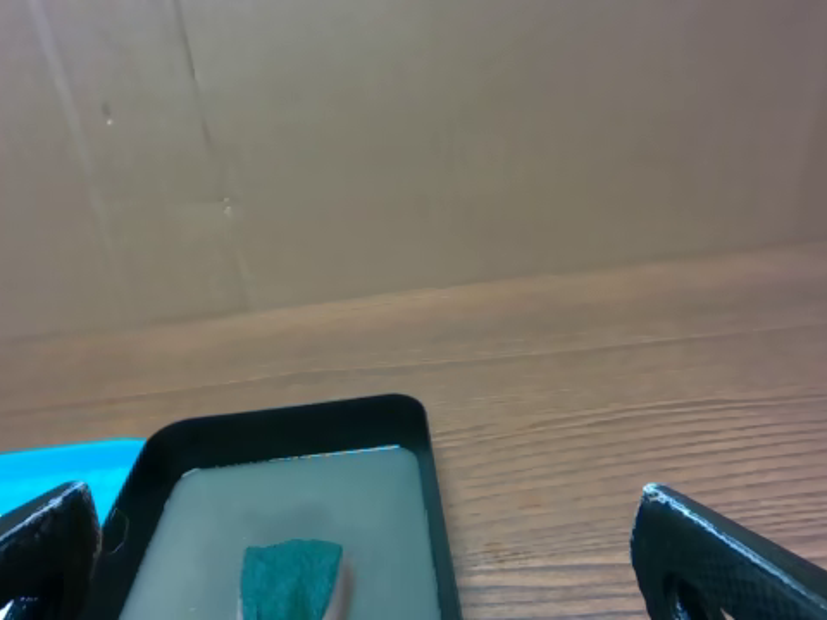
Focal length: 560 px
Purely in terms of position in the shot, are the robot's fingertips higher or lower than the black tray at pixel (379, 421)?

lower

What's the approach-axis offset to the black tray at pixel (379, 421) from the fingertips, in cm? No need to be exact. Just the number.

24

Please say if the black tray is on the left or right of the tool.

right

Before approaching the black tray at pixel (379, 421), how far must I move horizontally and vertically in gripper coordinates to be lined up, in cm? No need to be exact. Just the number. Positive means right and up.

1, -16

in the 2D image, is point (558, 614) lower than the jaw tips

yes

